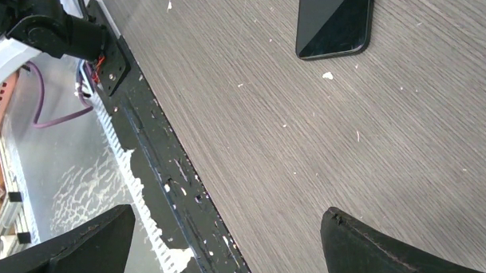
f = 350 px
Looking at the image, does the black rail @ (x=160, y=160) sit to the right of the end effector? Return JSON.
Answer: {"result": false}
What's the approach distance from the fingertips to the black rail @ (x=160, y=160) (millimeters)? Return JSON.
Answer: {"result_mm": 242}
